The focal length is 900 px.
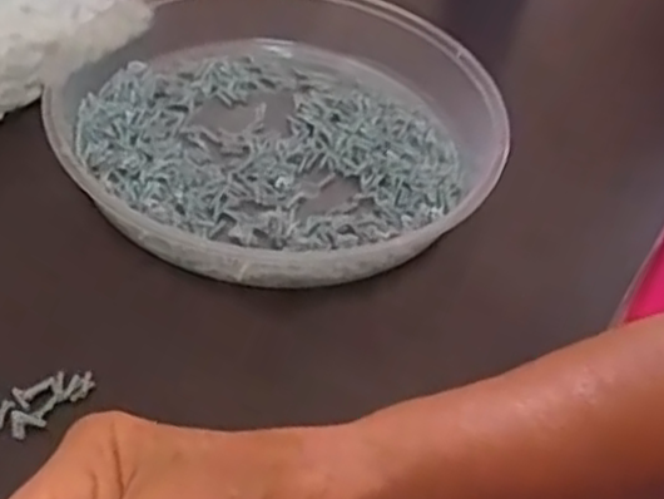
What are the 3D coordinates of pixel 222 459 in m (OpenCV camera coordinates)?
(-0.030, 0.058, 0.244)

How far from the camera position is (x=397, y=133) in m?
0.508

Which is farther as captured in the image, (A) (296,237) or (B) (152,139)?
(B) (152,139)

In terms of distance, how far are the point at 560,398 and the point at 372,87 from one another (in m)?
0.280

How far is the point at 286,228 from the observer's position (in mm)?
448

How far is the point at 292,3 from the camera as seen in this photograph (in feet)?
1.841

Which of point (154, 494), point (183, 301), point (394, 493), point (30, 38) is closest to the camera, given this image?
point (154, 494)

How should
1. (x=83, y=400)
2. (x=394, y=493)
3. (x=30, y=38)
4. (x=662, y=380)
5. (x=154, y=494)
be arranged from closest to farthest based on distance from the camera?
(x=154, y=494) < (x=394, y=493) < (x=662, y=380) < (x=83, y=400) < (x=30, y=38)

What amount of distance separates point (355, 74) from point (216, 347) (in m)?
0.225

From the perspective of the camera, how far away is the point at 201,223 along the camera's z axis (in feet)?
1.455

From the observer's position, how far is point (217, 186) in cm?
46.5

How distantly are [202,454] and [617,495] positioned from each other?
0.159 m

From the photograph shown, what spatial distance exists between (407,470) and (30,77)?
0.334 meters

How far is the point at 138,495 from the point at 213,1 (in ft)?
1.263

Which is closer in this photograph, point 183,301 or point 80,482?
point 80,482

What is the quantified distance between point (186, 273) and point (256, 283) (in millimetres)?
33

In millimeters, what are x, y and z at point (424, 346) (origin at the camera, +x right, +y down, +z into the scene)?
(42, 45, 413)

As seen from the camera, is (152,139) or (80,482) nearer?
(80,482)

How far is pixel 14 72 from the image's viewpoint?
0.471 m

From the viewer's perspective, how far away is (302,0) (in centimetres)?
56.2

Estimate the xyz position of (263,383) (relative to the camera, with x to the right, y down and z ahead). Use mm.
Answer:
(-31, 60, 396)

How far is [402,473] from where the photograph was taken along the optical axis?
263 mm

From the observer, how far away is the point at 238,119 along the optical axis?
0.508m
